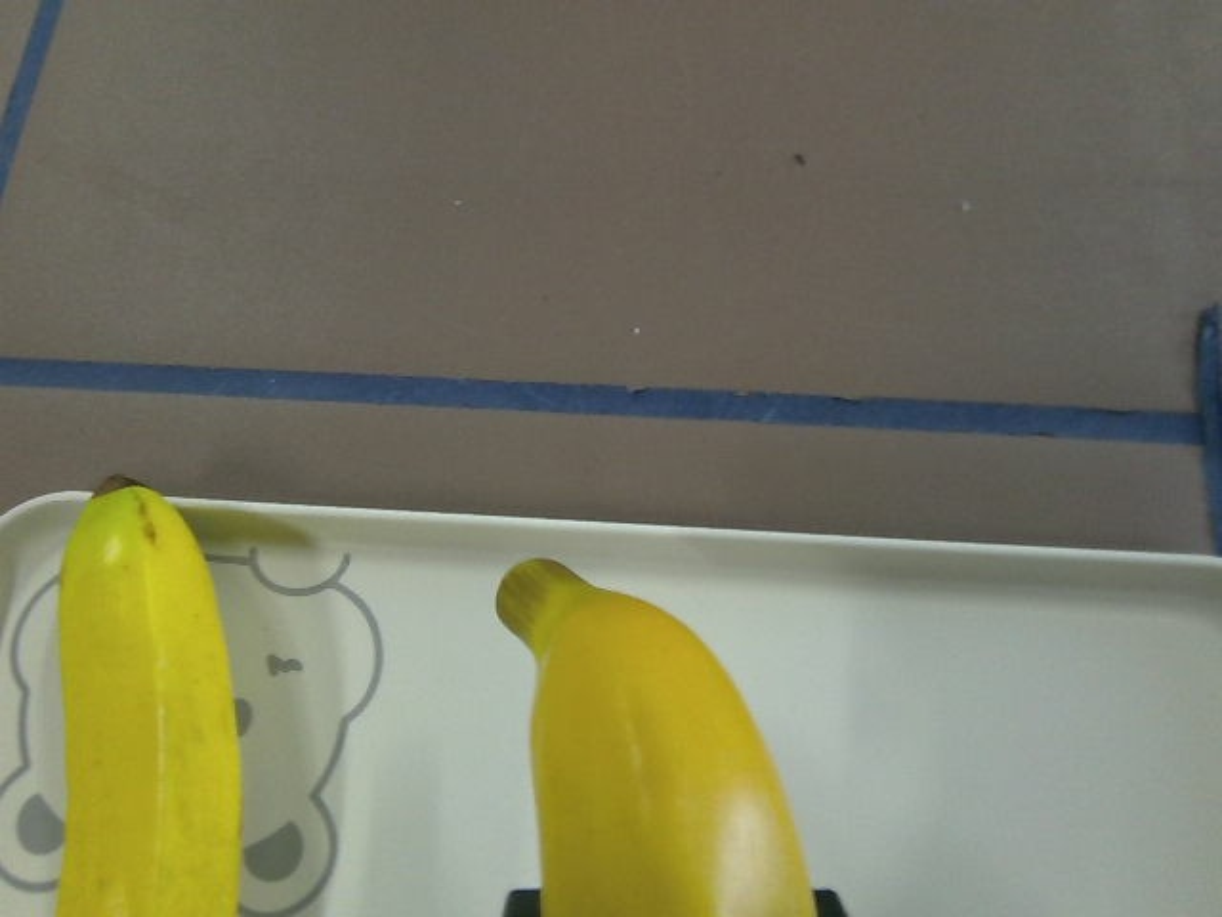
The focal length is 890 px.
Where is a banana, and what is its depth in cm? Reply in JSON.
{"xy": [659, 793], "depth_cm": 12.6}
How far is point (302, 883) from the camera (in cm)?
23.6
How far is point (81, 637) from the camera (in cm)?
22.9
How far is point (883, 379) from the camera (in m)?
0.265
